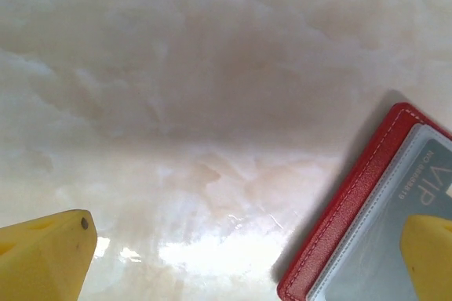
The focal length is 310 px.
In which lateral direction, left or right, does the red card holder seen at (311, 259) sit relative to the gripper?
Right

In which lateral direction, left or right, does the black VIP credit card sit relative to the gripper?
Right

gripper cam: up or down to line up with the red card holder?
Down

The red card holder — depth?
0.142 m

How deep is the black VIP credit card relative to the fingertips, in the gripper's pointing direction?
0.044 m

